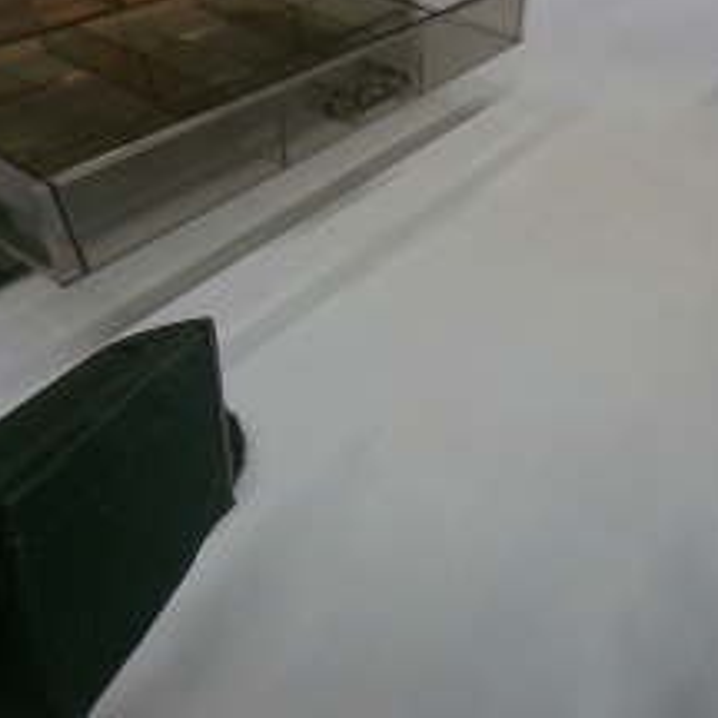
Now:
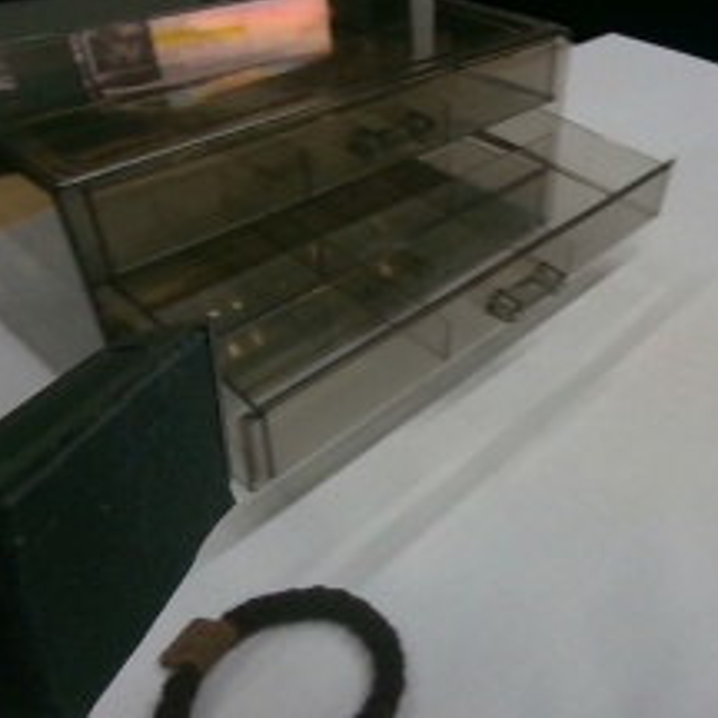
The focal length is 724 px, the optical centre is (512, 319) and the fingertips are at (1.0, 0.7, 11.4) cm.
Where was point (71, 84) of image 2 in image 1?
out of view
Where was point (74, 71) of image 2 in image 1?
out of view
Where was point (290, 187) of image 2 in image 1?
out of view
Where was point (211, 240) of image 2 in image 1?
[6, 45]
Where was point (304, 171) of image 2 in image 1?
out of view
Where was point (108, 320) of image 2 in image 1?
out of view
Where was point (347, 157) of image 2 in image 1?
out of view
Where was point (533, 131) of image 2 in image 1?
out of view
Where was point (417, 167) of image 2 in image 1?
out of view
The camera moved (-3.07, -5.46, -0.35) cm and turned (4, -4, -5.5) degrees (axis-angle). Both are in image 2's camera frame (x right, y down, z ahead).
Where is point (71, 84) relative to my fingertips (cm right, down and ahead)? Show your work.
Same point in image 1: out of view, so can't triangulate
Depth by eye ≈ 25.5 cm
Right of the camera ≈ -15.7 cm
Down from the camera ≈ -8.4 cm
From the fingertips = (right, down, depth) - fingertips = (-15.7, -8.4, 25.5) - (1.0, 0.7, 11.4) = (-16.7, -9.1, 14.1) cm
Between the fingers? no
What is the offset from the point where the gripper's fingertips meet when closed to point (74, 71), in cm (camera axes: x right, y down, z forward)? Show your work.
Same point in image 1: out of view, so can't triangulate
Depth by eye ≈ 26.4 cm
Right of the camera ≈ -16.1 cm
Down from the camera ≈ -9.2 cm
From the fingertips = (right, down, depth) - fingertips = (-16.1, -9.2, 26.4) - (1.0, 0.7, 11.4) = (-17.1, -9.9, 15.0) cm
Between the fingers? no
